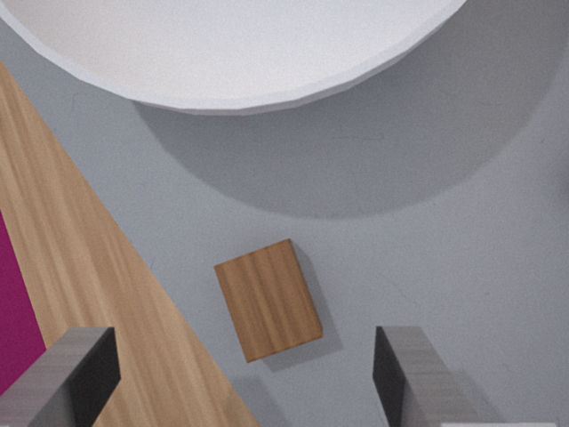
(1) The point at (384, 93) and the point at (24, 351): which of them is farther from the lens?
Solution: the point at (24, 351)
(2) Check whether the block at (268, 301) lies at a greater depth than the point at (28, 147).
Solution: no
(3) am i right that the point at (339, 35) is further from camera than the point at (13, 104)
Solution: no
